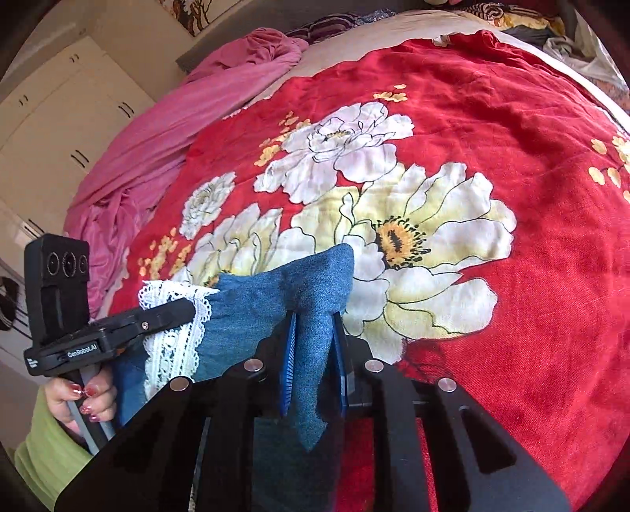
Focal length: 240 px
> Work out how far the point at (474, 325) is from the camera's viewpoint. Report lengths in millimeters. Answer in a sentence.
Seen from the camera, the point at (474, 325) lies at a depth of 88mm.
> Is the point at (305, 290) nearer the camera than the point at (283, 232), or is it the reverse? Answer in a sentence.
Out of the point at (305, 290) and the point at (283, 232), closest to the camera is the point at (305, 290).
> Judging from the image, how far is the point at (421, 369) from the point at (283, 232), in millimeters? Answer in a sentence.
The actual distance between the point at (421, 369) and the point at (283, 232) is close to 140mm.
